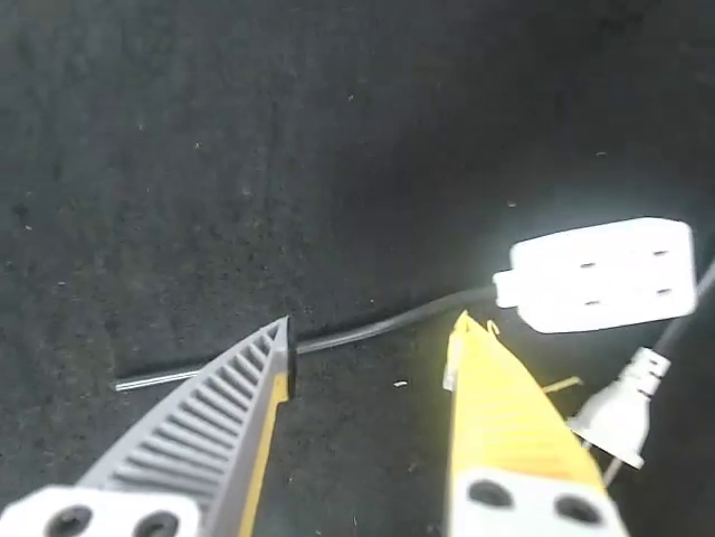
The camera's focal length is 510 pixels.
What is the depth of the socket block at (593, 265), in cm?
14.5
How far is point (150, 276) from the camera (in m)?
0.170
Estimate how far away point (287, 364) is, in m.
0.113
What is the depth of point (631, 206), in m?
0.169
